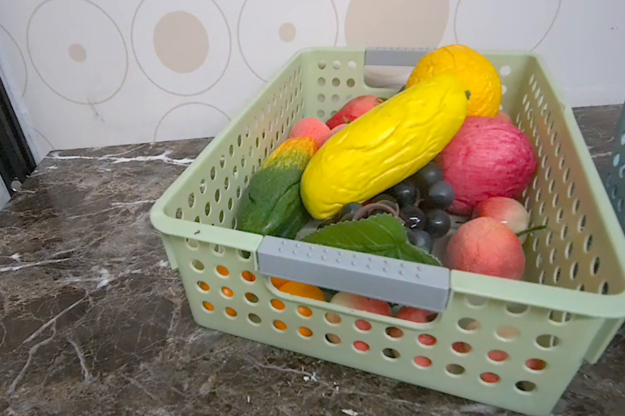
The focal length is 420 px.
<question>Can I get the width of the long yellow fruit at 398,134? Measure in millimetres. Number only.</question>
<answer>48</answer>
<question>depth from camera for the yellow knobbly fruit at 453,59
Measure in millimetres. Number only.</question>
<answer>330</answer>
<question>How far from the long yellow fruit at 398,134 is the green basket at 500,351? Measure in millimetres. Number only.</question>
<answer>136</answer>
